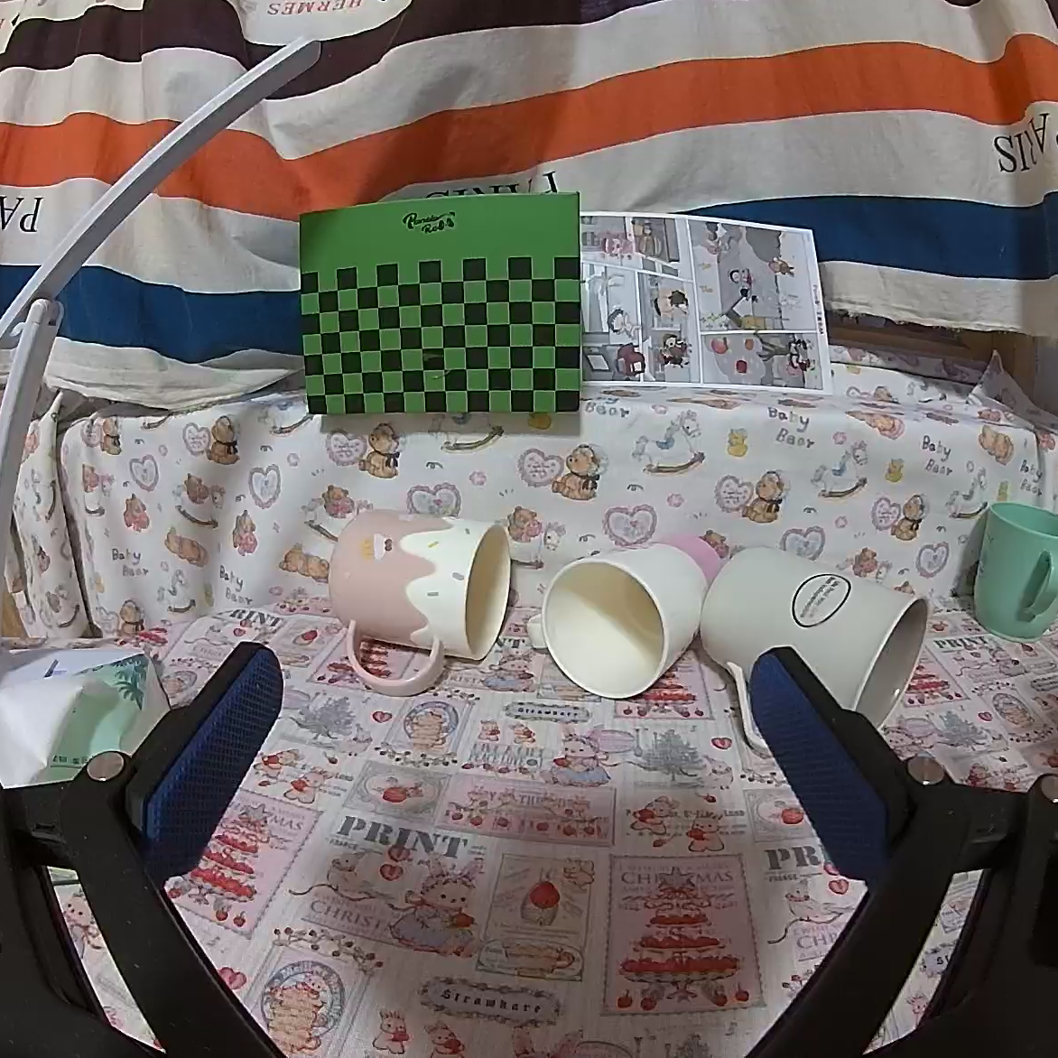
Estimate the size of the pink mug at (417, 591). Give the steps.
True span ≈ 10.3 cm
Opposite edges: (407, 695), (425, 516)
Span in pixels = √((425 - 407)² + (695 - 516)²) = 180 px
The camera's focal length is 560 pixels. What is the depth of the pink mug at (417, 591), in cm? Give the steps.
Distance = focal length × true span / span in pixels = 560 × 10.3 / 180 = 32.0 cm
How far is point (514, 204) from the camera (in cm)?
28.9
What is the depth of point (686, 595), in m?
0.287
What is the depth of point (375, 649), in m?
0.323
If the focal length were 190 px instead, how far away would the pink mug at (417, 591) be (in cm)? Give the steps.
Distance = focal length × true span / span in pixels = 190 × 10.3 / 180 = 10.9 cm
